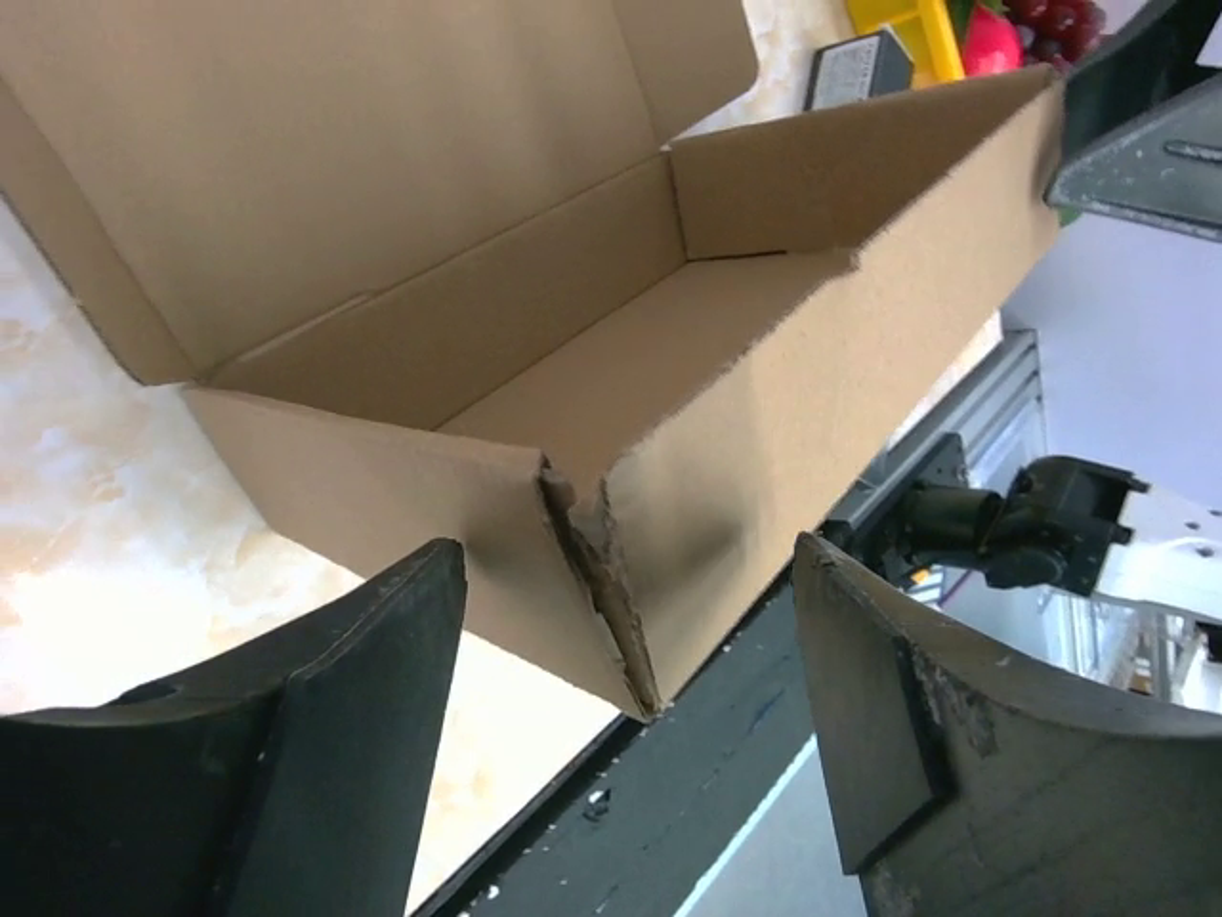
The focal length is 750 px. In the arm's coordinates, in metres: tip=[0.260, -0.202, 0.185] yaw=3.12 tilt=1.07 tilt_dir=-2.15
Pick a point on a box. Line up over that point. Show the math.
Box: pixel (426, 266)
Spot straight below the gripper: (625, 555)
Gap right in the image ~ 0.047 m, after correcting for the viewing angle (in raw pixels, the point is left of the landing spot)
Gap up in the image ~ 0.092 m
Image right, in the arm's axes = (cos(yaw), sin(yaw)) = (cos(3.12), sin(3.12)) = (-1.000, 0.022)
Image up, in the arm's axes = (-sin(yaw), cos(yaw)) = (-0.022, -1.000)
Move = gap right * image right + gap up * image up = 0.047 * (-1.000, 0.022) + 0.092 * (-0.022, -1.000) = (-0.049, -0.091) m
New position = tip + move = (0.260, -0.202) + (-0.049, -0.091) = (0.211, -0.293) m
Length of the move = sqrt((-0.049)**2 + (-0.091)**2) = 0.103 m
Lined up to begin with (within 0.02 m)? 0.103 >= 0.02, so no
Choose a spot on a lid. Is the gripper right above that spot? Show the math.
Lid: pixel (226, 170)
Spot straight below the gripper: (625, 555)
Gap right in the image ~ -0.028 m
Gap up in the image ~ 0.112 m
Image right, in the arm's axes = (cos(yaw), sin(yaw)) = (cos(3.12), sin(3.12)) = (-1.000, 0.022)
Image up, in the arm's axes = (-sin(yaw), cos(yaw)) = (-0.022, -1.000)
Move = gap right * image right + gap up * image up = -0.028 * (-1.000, 0.022) + 0.112 * (-0.022, -1.000) = (0.026, -0.113) m
New position = tip + move = (0.260, -0.202) + (0.026, -0.113) = (0.286, -0.315) m
Length of the move = sqrt(0.026**2 + (-0.113)**2) = 0.116 m
Lined up (within 0.02 m)? 0.116 >= 0.02, so no
